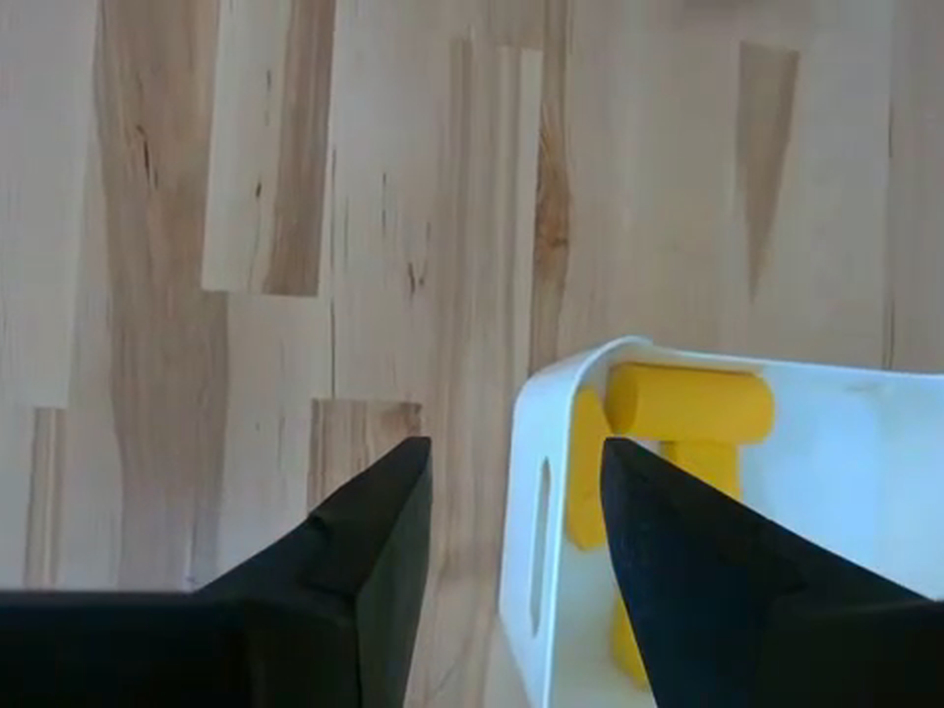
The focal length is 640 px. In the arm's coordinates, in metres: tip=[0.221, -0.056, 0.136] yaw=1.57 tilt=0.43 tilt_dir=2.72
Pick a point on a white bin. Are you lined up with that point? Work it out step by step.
White bin: pixel (943, 435)
Where the gripper would land: (424, 424)
Offset right in the image ≈ 0.214 m
Offset up in the image ≈ -0.006 m
Image right, in the arm's axes = (cos(yaw), sin(yaw)) = (cos(1.57), sin(1.57)) = (0.001, 1.000)
Image up, in the arm's axes = (-sin(yaw), cos(yaw)) = (-1.000, 0.001)
Move = offset right × image right + offset up × image up = 0.214 × (0.001, 1.000) + (-0.006) × (-1.000, 0.001) = (0.006, 0.214) m
Goal = tip + move = (0.221, -0.056) + (0.006, 0.214) = (0.227, 0.158) m
Length of the move = √(0.006² + 0.214²) = 0.214 m
Lined up (within 0.02 m)? 0.214 ≥ 0.02, so no
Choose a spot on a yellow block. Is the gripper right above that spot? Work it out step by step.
Yellow block: pixel (671, 404)
Where the gripper would land: (424, 424)
Offset right in the image ≈ 0.093 m
Offset up in the image ≈ 0.009 m
Image right, in the arm's axes = (cos(yaw), sin(yaw)) = (cos(1.57), sin(1.57)) = (0.001, 1.000)
Image up, in the arm's axes = (-sin(yaw), cos(yaw)) = (-1.000, 0.001)
Move = offset right × image right + offset up × image up = 0.093 × (0.001, 1.000) + 0.009 × (-1.000, 0.001) = (-0.009, 0.093) m
Goal = tip + move = (0.221, -0.056) + (-0.009, 0.093) = (0.212, 0.037) m
Length of the move = √((-0.009)² + 0.093²) = 0.093 m
Lined up (within 0.02 m)? 0.093 ≥ 0.02, so no
